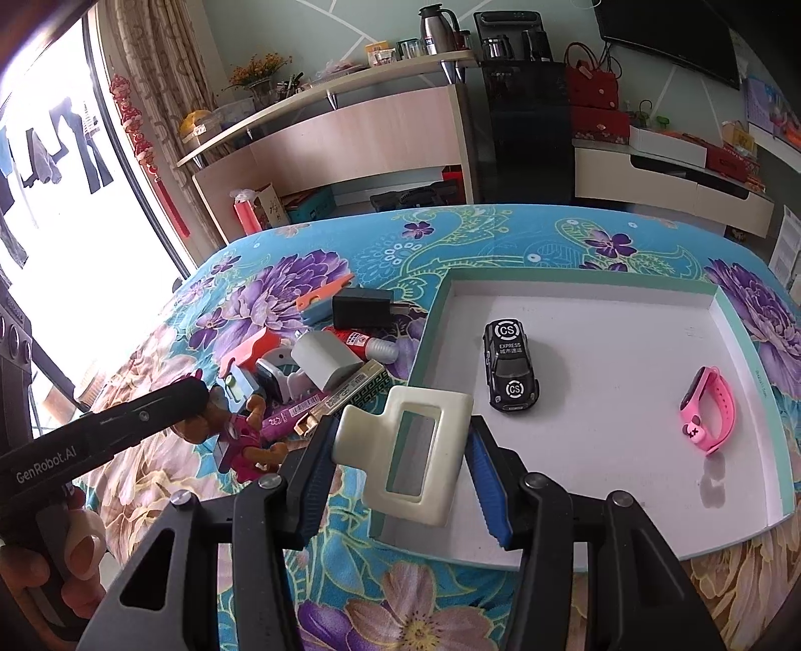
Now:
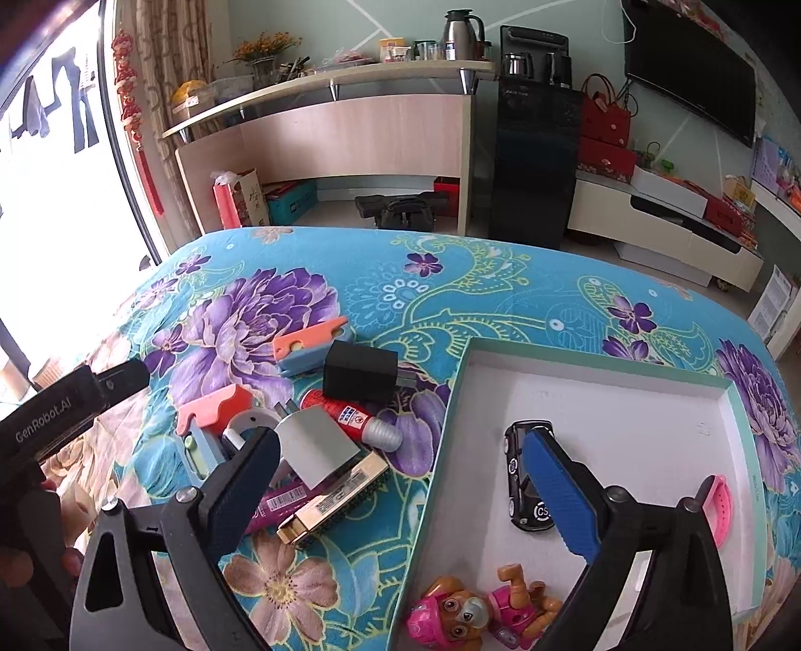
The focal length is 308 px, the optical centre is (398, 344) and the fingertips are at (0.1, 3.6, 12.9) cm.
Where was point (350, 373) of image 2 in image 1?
[351, 304]
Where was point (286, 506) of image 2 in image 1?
[304, 410]
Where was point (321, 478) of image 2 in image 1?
[328, 376]
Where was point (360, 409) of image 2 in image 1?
[363, 333]
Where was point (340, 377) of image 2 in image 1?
[345, 309]
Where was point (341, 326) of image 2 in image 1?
[349, 280]
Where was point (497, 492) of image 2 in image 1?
[478, 386]
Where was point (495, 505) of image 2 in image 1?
[477, 396]
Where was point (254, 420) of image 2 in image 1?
[282, 357]
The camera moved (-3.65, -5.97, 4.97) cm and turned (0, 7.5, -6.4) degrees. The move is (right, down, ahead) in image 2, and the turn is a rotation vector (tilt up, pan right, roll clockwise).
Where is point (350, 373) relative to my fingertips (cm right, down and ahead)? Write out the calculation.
Match in image 1: (351, 304)
Lens distortion: small
With the camera's turn undone = (351, 304) rotated by (0, -7.5, 6.4) degrees = (314, 295)
Parallax in y = 295 - 373 = -78 px
Pixels from centre = 295 - 344 = -49 px
Depth = (focal length × move down - pixels from centre × move ahead) / parallax = (308 × (-5.97) - (-49) × 4.97) / (-78) = (-1838.76 - (-243.53)) / (-78) = -1595.23 / (-78) = 20.5 cm
Right of the camera = (x - centre x) × depth / focal length = (350 - 398) × 20.5 / 308 = -3.2 cm
Down from the camera = (y - centre y) × depth / focal length = (373 - 344) × 20.5 / 308 = 1.9 cm
From the fingertips = (right, down, depth) - fingertips = (-3.2, 1.9, 20.5) - (0.1, 3.6, 12.9) = (-3.3, -1.7, 7.6) cm
If I closed now, would that point be between the fingertips? no
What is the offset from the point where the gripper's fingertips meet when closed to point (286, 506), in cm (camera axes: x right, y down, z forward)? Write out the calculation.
Match in image 1: (304, 410)
Lens distortion: too large to triangulate
Depth by eye ≈ 16.4 cm
Right of the camera ≈ -7.0 cm
Down from the camera ≈ 10.1 cm
From the fingertips = (right, down, depth) - fingertips = (-7.0, 10.1, 16.4) - (0.1, 3.6, 12.9) = (-7.1, 6.5, 3.5) cm
If I closed now, would that point be between the fingertips? no
